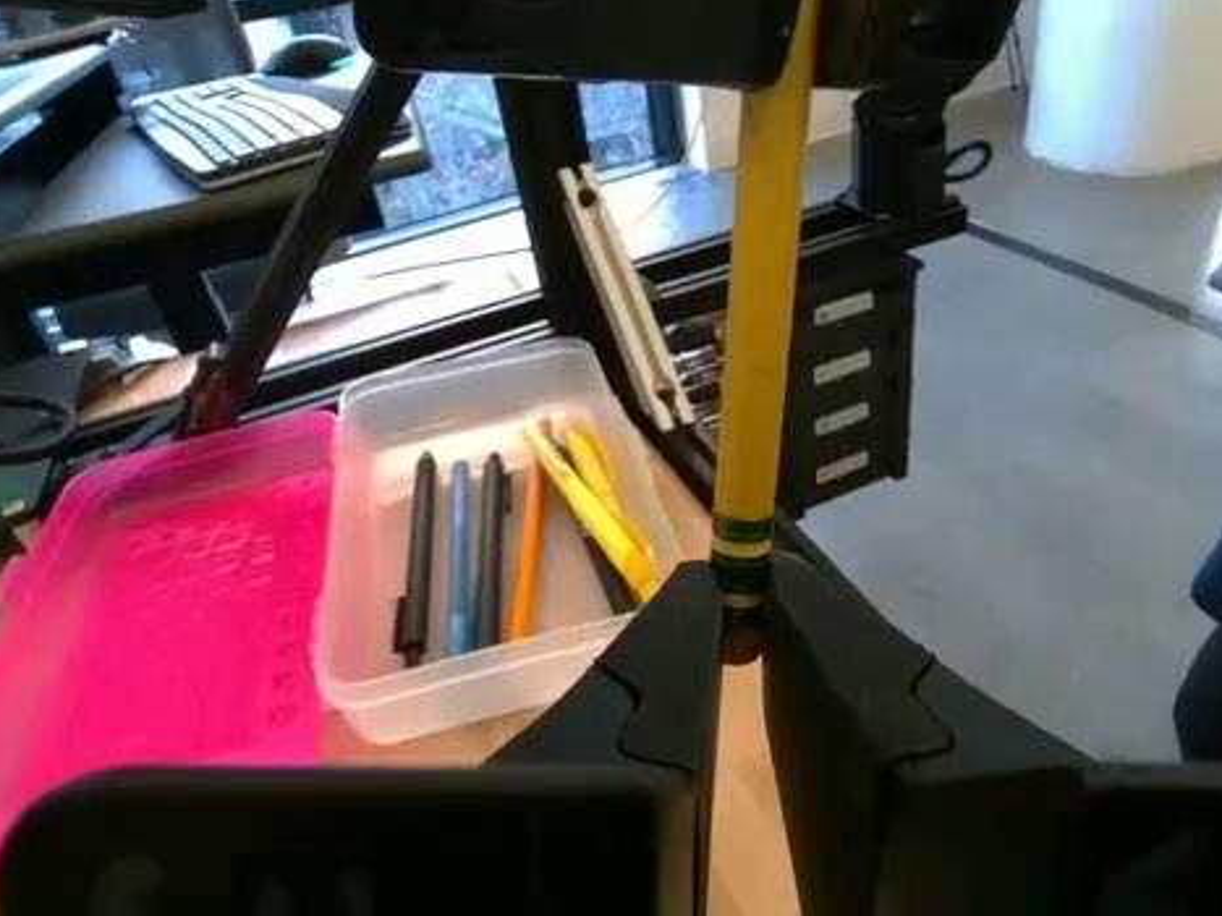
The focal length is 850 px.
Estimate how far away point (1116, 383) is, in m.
1.59
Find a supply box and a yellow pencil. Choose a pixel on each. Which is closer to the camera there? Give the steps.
Supply box: pixel (477, 563), depth ≈ 35.7 cm
Yellow pencil: pixel (757, 286), depth ≈ 9.4 cm
Comparison: 9.4 < 35.7
Closer: yellow pencil
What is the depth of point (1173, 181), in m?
2.31
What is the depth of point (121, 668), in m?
0.34
